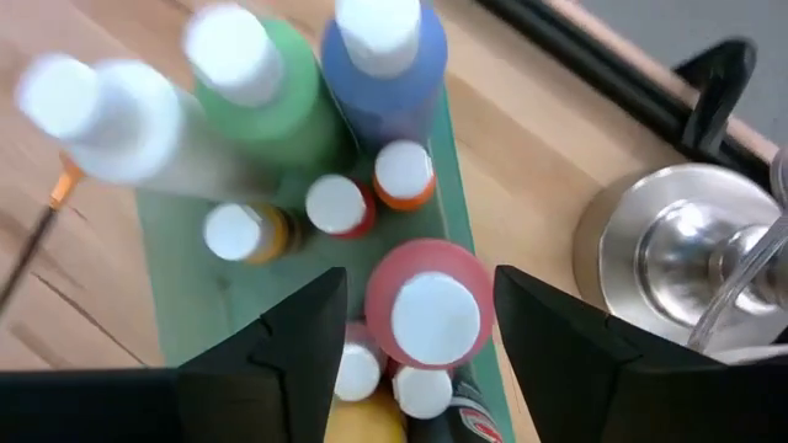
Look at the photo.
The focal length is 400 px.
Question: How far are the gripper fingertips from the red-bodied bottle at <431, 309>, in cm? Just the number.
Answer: 1.8

